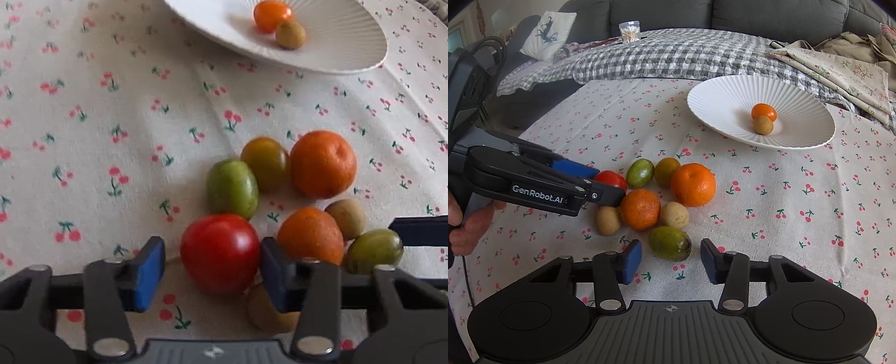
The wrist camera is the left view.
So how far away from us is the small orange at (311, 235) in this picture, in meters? roughly 0.159 meters
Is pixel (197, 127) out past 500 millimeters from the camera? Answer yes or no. no
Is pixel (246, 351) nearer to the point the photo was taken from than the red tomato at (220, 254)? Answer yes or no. yes
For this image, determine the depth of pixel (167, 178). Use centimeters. roughly 19.3 centimeters
